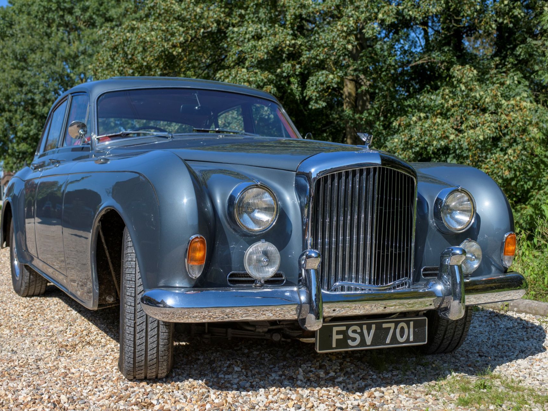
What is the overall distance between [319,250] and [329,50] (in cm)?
958

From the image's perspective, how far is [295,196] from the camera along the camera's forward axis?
276cm

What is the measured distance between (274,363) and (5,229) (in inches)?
152

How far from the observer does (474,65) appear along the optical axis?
13027mm

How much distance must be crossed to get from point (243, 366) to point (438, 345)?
1.32 metres

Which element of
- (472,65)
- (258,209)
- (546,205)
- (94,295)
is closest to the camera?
(258,209)

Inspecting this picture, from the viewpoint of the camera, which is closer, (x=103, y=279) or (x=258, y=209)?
(x=258, y=209)

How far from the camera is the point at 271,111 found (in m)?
4.50

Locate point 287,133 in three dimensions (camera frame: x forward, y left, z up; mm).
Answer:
(4319, -104, 570)

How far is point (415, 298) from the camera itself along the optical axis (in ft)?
9.14

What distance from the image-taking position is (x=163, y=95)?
160 inches

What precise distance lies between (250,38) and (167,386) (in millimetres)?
10240

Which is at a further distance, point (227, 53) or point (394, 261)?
point (227, 53)

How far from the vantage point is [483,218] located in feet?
10.8

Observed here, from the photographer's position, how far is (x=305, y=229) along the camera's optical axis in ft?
8.91

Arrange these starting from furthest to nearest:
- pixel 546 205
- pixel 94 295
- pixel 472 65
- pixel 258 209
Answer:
pixel 472 65
pixel 546 205
pixel 94 295
pixel 258 209

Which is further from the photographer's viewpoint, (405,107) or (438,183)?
(405,107)

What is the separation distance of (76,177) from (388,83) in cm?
1071

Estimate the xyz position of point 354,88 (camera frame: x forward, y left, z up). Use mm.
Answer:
(14337, -2100, 3061)

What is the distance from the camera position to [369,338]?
283 centimetres

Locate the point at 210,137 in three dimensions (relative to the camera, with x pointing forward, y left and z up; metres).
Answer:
(3.71, 0.43, 0.46)

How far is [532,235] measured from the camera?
945 centimetres

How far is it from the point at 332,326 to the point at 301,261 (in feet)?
1.34
